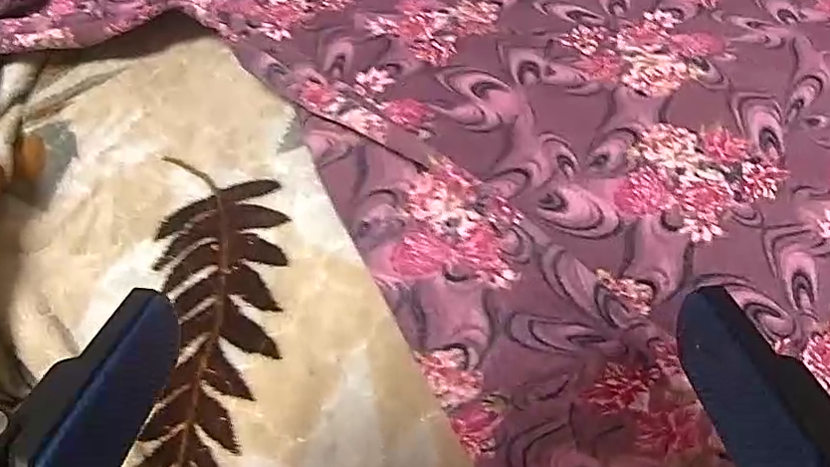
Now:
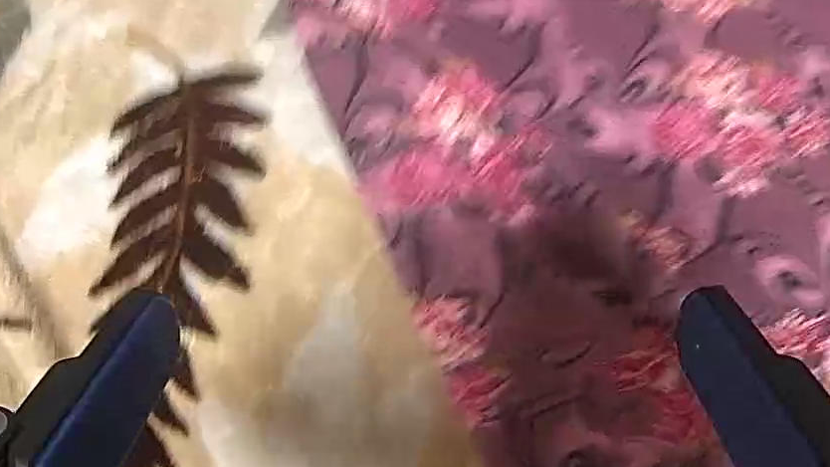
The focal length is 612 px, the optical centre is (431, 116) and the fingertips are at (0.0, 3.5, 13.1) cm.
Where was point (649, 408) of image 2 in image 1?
[631, 429]
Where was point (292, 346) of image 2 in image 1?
[317, 402]
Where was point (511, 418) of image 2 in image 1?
[507, 448]
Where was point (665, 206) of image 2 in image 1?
[632, 259]
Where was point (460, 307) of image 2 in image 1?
[455, 356]
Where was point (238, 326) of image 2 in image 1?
[271, 390]
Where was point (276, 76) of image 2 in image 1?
[292, 183]
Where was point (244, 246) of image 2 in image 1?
[273, 323]
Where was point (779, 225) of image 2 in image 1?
[741, 263]
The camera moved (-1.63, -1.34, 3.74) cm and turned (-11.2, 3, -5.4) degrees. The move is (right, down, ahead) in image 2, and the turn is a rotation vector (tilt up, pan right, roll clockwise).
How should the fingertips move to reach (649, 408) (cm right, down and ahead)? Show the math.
Same point in image 1: (631, 429)
Lens distortion: too large to triangulate
Estimated depth ≈ 15.9 cm
Right of the camera ≈ 6.5 cm
Down from the camera ≈ 8.7 cm
Offset = (right, down, depth) − fingertips = (6.5, 8.7, 15.9) − (0.0, 3.5, 13.1) = (6.5, 5.2, 2.8) cm
Between the fingers? no
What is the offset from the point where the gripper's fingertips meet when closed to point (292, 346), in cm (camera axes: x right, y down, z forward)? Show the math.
Same point in image 1: (317, 402)
Lens distortion: too large to triangulate
Estimated depth ≈ 17.9 cm
Right of the camera ≈ -4.4 cm
Down from the camera ≈ 7.2 cm
Offset = (right, down, depth) − fingertips = (-4.4, 7.2, 17.9) − (0.0, 3.5, 13.1) = (-4.4, 3.7, 4.8) cm
Between the fingers? no
